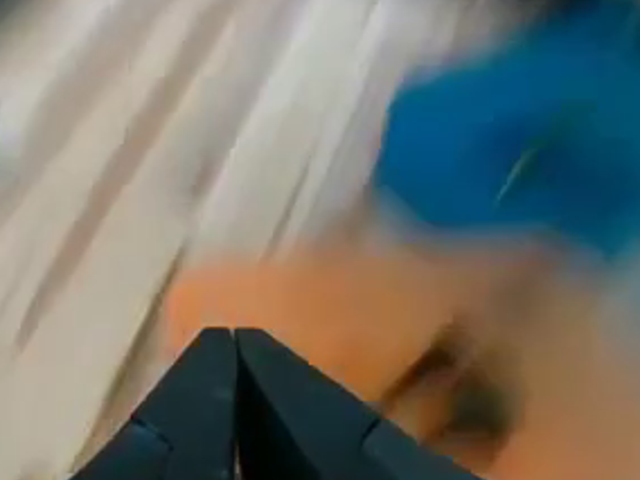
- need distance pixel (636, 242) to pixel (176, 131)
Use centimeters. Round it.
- Close to 27cm.
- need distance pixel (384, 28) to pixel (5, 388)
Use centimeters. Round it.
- Close to 37cm.
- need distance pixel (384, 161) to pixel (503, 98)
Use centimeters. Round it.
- Close to 10cm.
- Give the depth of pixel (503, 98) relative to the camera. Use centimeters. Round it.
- Somewhere near 48cm.
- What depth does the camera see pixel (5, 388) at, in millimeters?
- That's 299mm.
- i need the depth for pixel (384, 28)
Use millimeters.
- I'd estimate 543mm.
